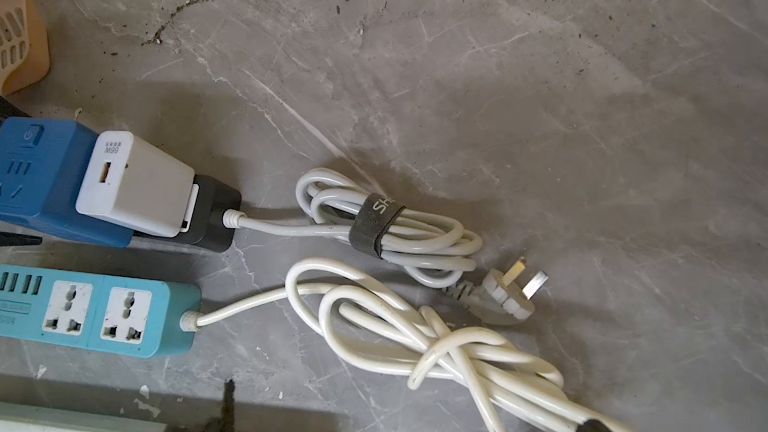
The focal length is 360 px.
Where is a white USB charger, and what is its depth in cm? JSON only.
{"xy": [138, 184], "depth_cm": 22.3}
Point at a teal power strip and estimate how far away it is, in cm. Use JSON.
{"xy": [113, 314], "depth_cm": 25.1}
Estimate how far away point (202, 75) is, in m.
0.32
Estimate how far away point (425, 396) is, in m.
0.24
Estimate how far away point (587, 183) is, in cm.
25.2
